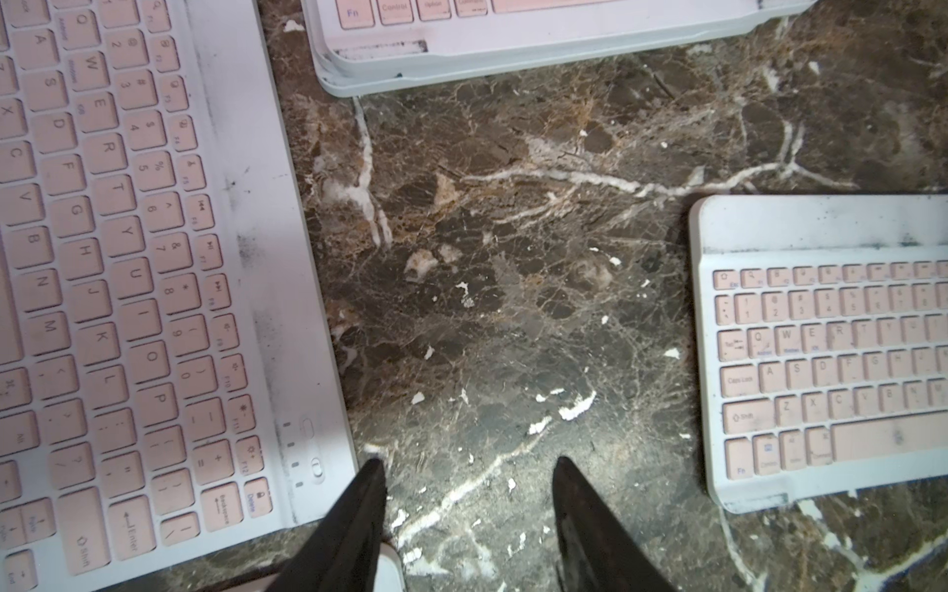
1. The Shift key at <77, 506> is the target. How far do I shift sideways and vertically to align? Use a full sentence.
Aiming the tool tip at the Shift key at <77, 506> without moving forward requires 15.4 centimeters left and 4.4 centimeters down.
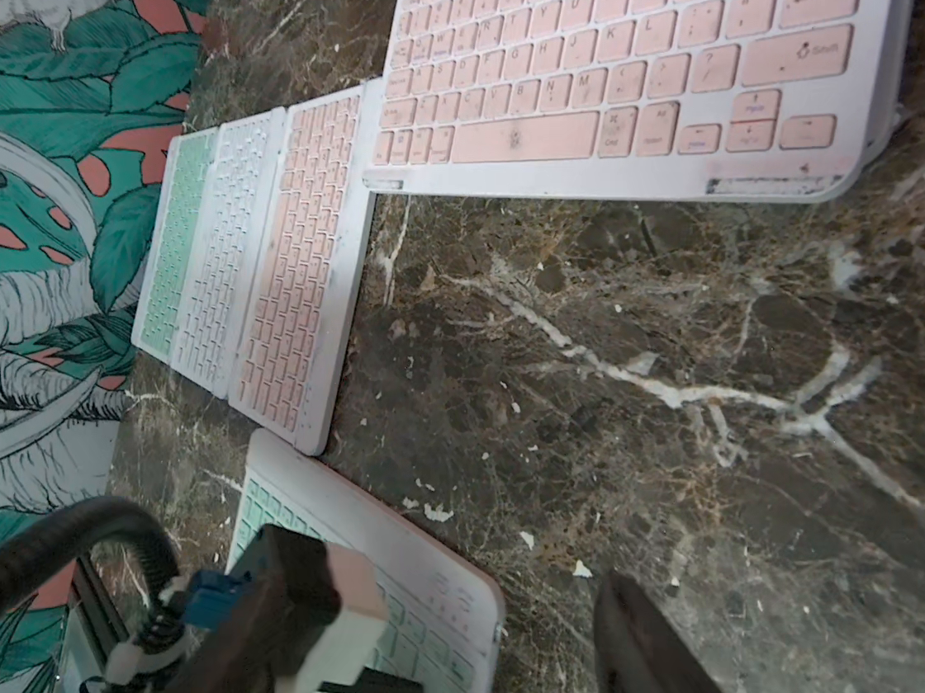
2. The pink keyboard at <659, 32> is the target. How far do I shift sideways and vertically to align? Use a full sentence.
Aiming the tool tip at the pink keyboard at <659, 32> without moving forward requires 8.1 centimeters right and 7.4 centimeters up.
